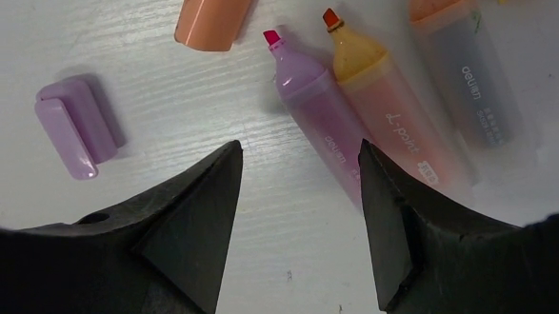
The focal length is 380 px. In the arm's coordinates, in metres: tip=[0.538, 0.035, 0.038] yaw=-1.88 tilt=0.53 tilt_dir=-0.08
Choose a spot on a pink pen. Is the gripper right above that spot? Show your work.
Pink pen: pixel (309, 92)
Going straight down, the gripper lands at: (303, 139)
Offset right in the image ~ 0.003 m
Offset up in the image ~ 0.022 m
Image right, in the arm's axes = (cos(yaw), sin(yaw)) = (cos(-1.88), sin(-1.88)) = (-0.304, -0.953)
Image up, in the arm's axes = (-sin(yaw), cos(yaw)) = (0.953, -0.304)
Move = offset right * image right + offset up * image up = 0.003 * (-0.304, -0.953) + 0.022 * (0.953, -0.304) = (0.020, -0.010) m
Target = tip + move = (0.538, 0.035) + (0.020, -0.010) = (0.558, 0.025) m
Length of the move = sqrt(0.020**2 + (-0.010)**2) = 0.022 m
Lined up (within 0.02 m)? 0.022 >= 0.02, so no
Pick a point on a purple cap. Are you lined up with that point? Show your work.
Purple cap: pixel (67, 108)
Going straight down, the gripper lands at: (303, 139)
Offset right in the image ~ -0.103 m
Offset up in the image ~ 0.011 m
Image right, in the arm's axes = (cos(yaw), sin(yaw)) = (cos(-1.88), sin(-1.88)) = (-0.304, -0.953)
Image up, in the arm's axes = (-sin(yaw), cos(yaw)) = (0.953, -0.304)
Move = offset right * image right + offset up * image up = -0.103 * (-0.304, -0.953) + 0.011 * (0.953, -0.304) = (0.042, 0.095) m
Target = tip + move = (0.538, 0.035) + (0.042, 0.095) = (0.580, 0.130) m
Length of the move = sqrt(0.042**2 + 0.095**2) = 0.104 m
Lined up (within 0.02 m)? 0.104 >= 0.02, so no
